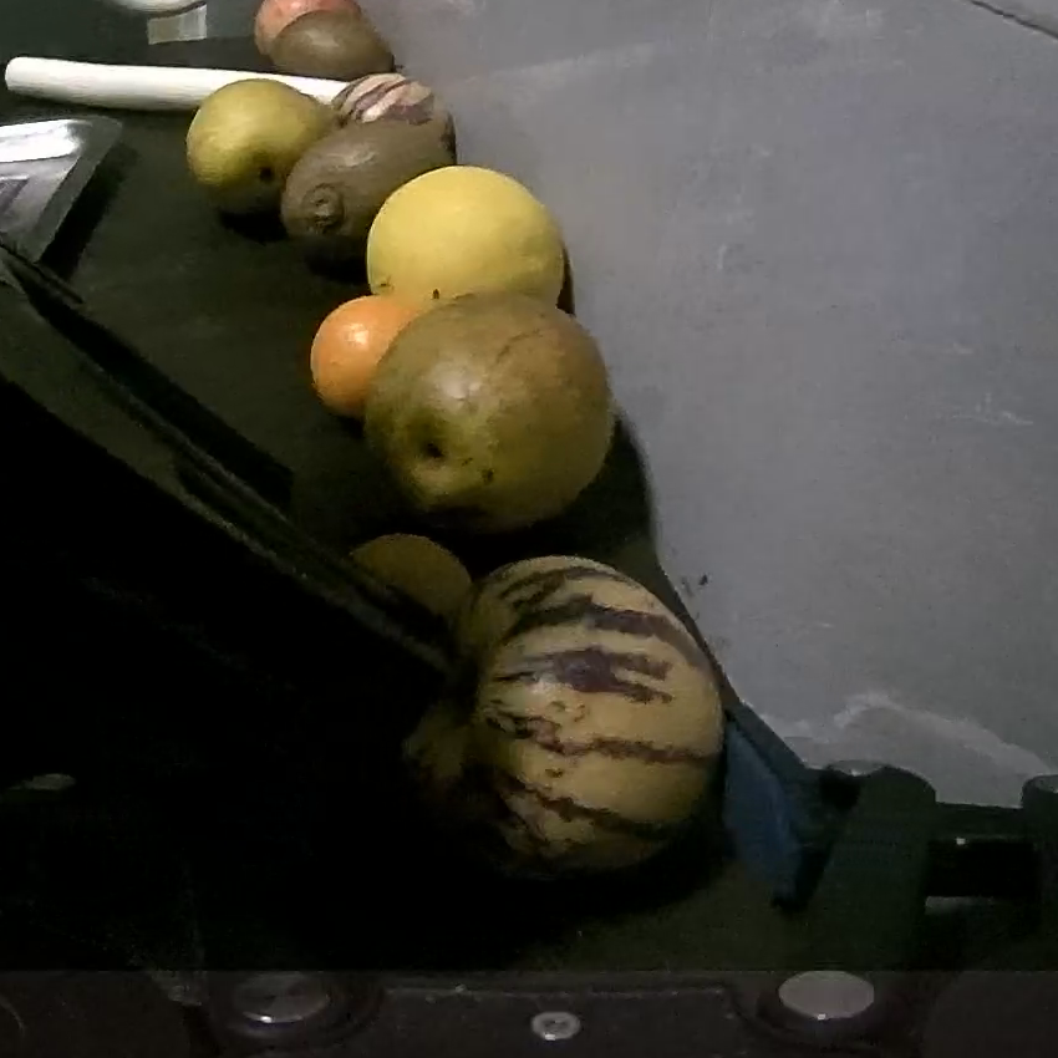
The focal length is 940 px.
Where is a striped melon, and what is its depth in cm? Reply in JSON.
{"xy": [584, 718], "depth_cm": 11.7}
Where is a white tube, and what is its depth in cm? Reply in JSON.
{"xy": [148, 84], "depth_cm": 39.7}
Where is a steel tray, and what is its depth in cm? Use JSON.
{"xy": [24, 177], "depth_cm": 34.5}
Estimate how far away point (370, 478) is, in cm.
22.9
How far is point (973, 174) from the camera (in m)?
0.117
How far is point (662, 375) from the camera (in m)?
0.217
